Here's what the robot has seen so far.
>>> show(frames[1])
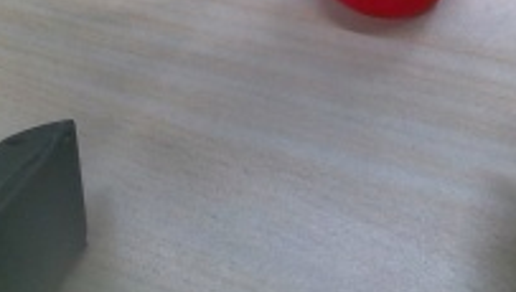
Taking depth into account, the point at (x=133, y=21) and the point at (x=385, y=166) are 2.5 inches apart.
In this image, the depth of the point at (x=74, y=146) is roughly 3.4 inches.
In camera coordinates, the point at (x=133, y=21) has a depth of 4.9 inches.
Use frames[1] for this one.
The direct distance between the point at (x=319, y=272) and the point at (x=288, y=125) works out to 1.2 inches.
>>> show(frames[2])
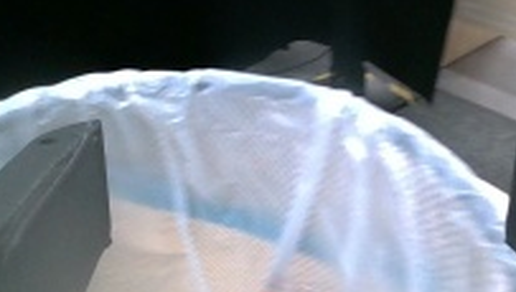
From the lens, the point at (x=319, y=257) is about 10.5 inches away.
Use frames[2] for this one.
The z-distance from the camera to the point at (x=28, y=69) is 51.7 inches.
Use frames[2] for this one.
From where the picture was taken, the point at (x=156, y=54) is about 61.2 inches away.
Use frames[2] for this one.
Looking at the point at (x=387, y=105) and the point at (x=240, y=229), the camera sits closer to the point at (x=240, y=229).
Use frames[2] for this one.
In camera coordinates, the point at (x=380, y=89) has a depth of 77.6 inches.
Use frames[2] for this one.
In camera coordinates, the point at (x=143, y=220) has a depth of 11.2 inches.
